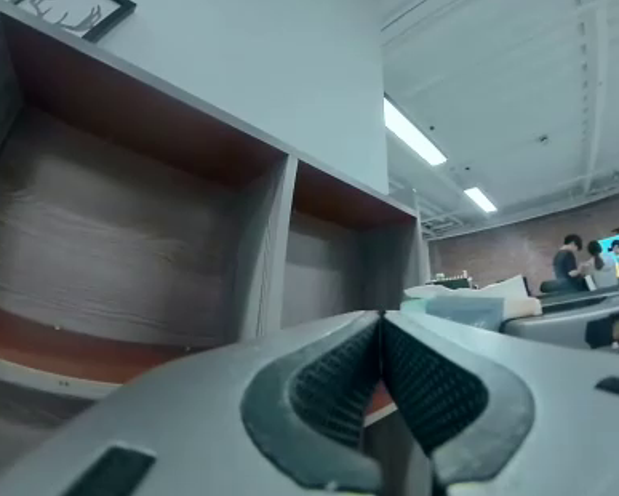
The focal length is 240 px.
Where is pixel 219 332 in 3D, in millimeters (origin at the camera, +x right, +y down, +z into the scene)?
(-110, 103, 303)

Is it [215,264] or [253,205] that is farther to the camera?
[215,264]

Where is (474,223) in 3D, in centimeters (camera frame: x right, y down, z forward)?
(331.1, -37.8, 416.2)

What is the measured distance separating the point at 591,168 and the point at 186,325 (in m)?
4.787

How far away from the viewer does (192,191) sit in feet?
0.990

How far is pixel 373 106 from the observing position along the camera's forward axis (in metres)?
0.599

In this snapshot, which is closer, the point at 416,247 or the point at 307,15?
the point at 416,247

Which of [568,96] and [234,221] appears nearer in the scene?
[234,221]

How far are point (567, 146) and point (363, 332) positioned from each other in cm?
402.8

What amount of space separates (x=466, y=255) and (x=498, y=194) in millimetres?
1503

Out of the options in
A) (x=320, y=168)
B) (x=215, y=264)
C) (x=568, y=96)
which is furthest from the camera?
(x=568, y=96)

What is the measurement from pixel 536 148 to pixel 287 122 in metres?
3.561

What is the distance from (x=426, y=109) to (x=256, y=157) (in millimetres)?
2432

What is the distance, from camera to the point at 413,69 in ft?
4.996

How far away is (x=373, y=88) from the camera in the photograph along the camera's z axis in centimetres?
61.9

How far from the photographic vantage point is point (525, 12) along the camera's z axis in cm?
71.2

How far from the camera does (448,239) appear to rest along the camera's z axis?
4.683 metres

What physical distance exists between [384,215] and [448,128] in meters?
2.560

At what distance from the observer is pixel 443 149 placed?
2.513m

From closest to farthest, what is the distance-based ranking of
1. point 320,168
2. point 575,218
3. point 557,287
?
point 320,168, point 557,287, point 575,218

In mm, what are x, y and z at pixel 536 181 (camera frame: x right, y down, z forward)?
(3766, -938, 2796)

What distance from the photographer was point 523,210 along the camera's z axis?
3465mm

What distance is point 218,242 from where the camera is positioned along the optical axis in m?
0.318
